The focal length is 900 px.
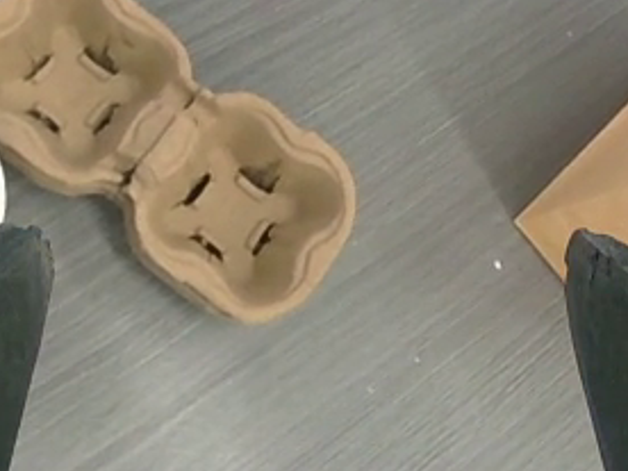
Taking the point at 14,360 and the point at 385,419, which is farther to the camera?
the point at 385,419

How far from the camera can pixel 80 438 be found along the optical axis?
0.48m

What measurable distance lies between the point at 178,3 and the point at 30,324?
41.7cm

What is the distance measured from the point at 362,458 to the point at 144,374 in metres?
0.13

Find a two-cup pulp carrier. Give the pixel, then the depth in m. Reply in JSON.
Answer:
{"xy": [153, 142], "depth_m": 0.447}

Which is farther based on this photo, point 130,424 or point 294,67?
point 294,67

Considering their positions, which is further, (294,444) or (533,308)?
(533,308)

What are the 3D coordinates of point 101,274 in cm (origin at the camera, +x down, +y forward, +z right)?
(2.1, 49.7, -11.7)

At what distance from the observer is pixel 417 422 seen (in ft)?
1.77

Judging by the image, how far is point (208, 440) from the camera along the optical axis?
503 millimetres

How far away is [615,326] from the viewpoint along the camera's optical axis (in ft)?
0.42

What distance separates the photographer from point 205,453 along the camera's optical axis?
0.50 m

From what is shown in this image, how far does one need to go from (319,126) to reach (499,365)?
0.18 metres

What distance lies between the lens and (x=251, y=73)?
0.54 m

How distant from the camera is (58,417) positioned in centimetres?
48.2

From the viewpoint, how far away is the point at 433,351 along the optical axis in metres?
0.55

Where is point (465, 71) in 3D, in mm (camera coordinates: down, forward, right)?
(-108, 580, 99)

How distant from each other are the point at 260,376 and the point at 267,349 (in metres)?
0.01
